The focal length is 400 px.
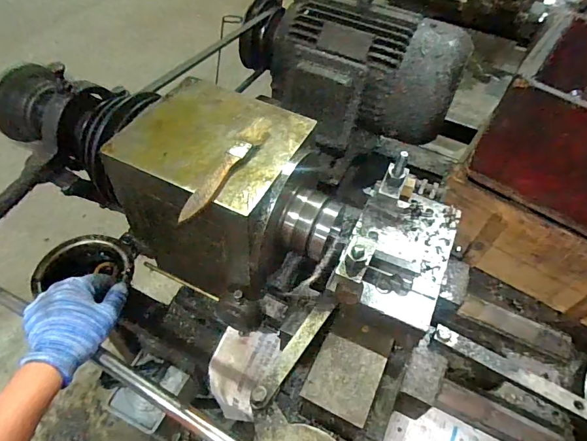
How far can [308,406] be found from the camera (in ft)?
1.35

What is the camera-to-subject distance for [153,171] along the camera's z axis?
0.38 meters

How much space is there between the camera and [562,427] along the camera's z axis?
0.44 m

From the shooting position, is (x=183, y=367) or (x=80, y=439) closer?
(x=183, y=367)

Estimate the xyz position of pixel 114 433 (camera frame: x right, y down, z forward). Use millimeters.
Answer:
(-513, 611, 1161)

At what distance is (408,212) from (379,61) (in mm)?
256

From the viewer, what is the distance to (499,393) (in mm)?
476

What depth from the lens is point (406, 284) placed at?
43.6cm

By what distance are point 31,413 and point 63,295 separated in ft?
0.36

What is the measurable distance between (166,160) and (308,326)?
22.4 cm

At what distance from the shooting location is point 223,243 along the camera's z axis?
424 mm

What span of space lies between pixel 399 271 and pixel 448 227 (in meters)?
0.11

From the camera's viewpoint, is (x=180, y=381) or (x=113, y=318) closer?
(x=113, y=318)

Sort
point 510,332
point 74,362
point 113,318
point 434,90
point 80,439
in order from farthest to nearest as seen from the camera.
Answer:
point 80,439 > point 434,90 > point 510,332 > point 113,318 > point 74,362

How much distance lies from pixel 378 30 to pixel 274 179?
14.62 inches

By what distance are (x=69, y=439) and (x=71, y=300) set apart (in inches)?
39.19

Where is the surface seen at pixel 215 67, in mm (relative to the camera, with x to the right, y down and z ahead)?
(-302, -590, 1564)

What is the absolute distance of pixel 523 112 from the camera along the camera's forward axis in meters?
0.48

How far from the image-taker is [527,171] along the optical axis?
0.52 meters

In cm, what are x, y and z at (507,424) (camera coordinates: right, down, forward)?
(22.9, 21.8, 43.2)

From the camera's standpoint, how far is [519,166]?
1.722ft

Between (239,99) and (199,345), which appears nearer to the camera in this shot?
(239,99)

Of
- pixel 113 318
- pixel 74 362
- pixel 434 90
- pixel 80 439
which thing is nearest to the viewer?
pixel 74 362
